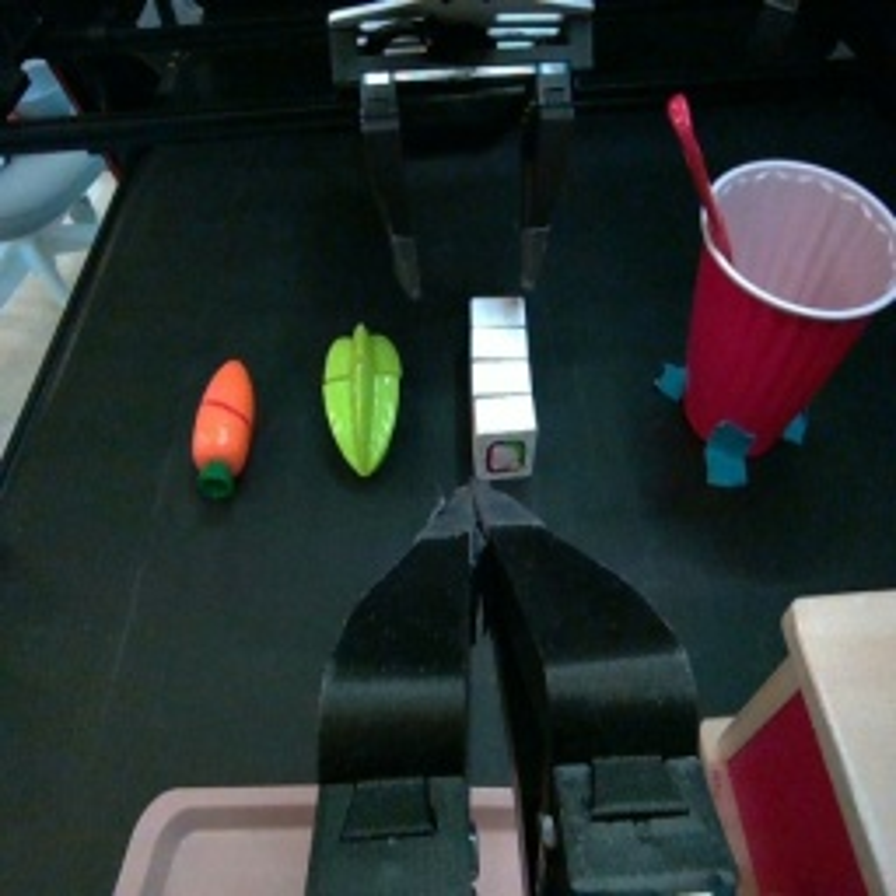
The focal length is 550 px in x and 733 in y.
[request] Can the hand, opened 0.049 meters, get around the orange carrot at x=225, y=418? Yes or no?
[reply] yes
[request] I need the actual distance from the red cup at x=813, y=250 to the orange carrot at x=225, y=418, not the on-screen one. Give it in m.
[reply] 0.358 meters
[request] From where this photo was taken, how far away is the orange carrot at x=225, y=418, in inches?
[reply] 13.2 inches
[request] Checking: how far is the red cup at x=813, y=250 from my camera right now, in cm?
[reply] 31.8 centimeters
